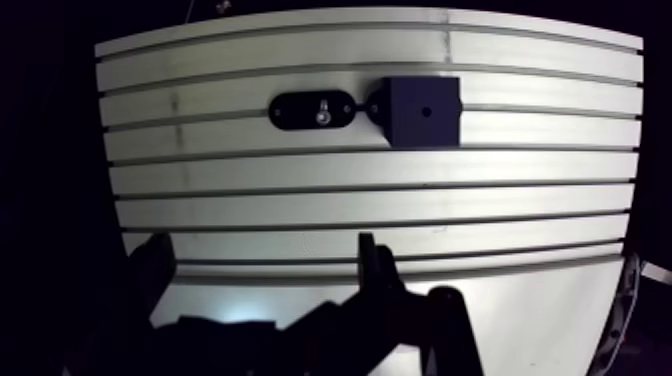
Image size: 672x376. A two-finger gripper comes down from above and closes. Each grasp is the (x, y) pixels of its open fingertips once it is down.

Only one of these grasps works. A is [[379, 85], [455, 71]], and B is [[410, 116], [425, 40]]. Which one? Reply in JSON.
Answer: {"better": "A", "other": "finger_hits_object"}

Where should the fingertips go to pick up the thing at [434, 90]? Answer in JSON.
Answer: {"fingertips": [[411, 148], [418, 69]]}

